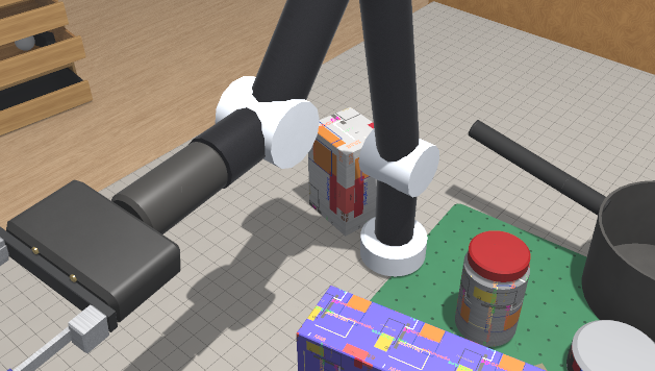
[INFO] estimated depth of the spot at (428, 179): 73 cm.
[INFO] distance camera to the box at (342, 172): 79 cm.
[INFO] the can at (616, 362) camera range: 66 cm.
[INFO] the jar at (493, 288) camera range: 66 cm.
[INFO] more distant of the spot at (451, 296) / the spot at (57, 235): The spot at (451, 296).
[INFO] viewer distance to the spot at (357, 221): 85 cm.
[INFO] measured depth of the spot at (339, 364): 48 cm.
